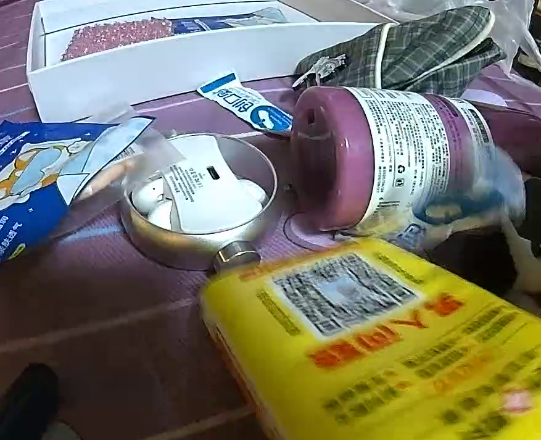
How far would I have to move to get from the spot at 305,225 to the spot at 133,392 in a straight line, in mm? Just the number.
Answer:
94
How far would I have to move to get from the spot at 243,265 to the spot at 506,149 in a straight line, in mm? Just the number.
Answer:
121
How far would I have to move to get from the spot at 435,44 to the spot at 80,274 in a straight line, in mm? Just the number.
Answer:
186
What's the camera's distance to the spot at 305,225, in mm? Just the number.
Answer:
158
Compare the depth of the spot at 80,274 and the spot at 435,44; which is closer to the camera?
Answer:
spot at 80,274
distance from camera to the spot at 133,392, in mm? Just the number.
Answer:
103
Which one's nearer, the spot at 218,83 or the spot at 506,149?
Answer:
spot at 506,149
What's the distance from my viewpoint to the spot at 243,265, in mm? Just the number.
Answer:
128
